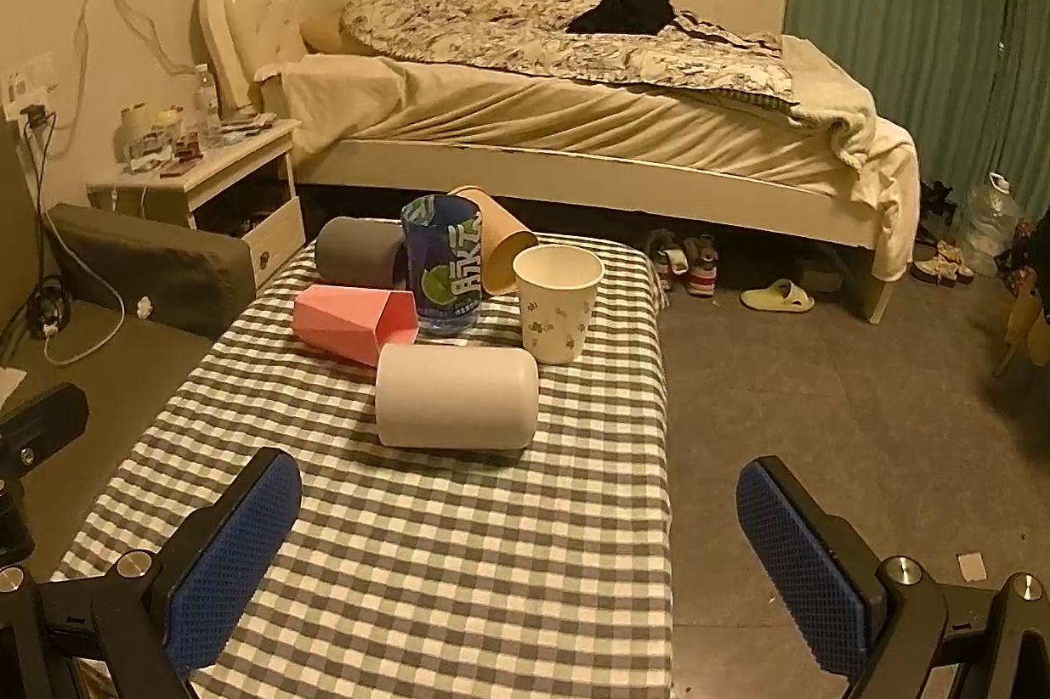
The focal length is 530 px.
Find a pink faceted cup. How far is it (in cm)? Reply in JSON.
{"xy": [354, 324], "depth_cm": 38.7}
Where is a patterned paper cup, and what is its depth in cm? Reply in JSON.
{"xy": [557, 304], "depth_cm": 39.6}
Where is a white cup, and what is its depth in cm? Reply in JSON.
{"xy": [456, 397], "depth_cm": 32.2}
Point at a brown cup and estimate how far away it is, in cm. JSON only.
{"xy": [502, 239], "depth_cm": 47.4}
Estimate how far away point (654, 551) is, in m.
0.289
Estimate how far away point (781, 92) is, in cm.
110.3
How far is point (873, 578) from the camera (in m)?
0.062
